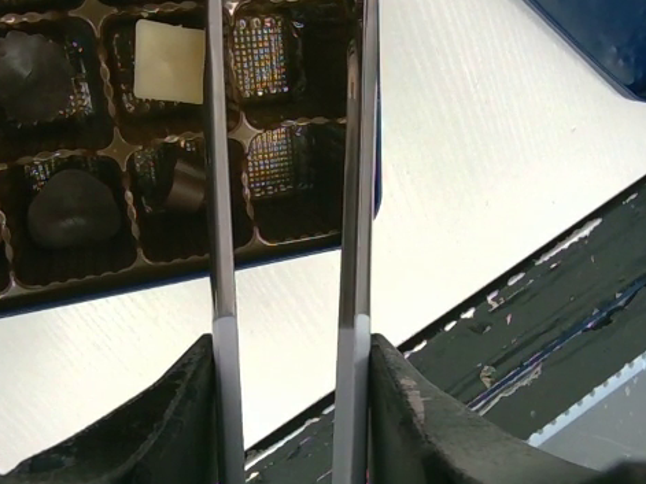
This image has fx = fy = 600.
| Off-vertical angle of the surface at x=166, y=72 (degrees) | 87 |
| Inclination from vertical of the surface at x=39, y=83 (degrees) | 80 |
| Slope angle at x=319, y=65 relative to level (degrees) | 75 |
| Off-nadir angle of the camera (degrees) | 27 |
